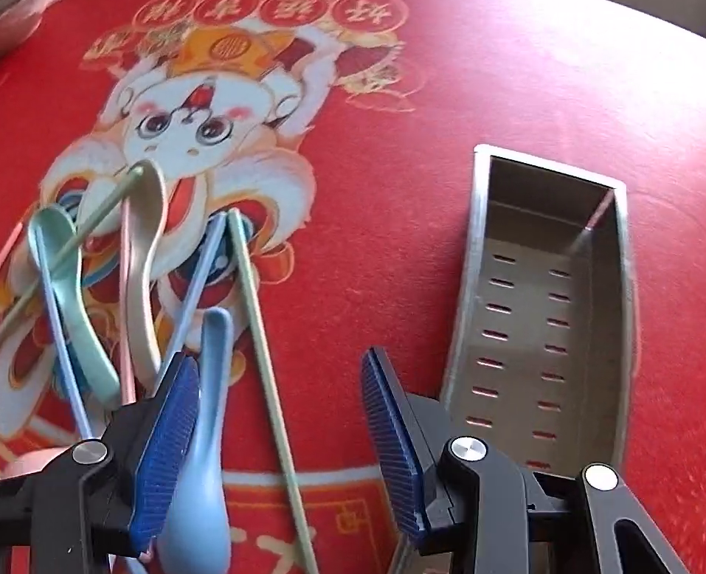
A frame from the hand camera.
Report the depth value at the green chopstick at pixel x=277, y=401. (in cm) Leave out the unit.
22.0
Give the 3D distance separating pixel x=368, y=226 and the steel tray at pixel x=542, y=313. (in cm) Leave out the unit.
11.4
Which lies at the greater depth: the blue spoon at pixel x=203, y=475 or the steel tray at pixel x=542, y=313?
steel tray
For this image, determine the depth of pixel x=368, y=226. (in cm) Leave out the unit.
26.9
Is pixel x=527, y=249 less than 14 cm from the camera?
No.
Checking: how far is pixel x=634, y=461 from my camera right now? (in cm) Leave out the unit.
20.6
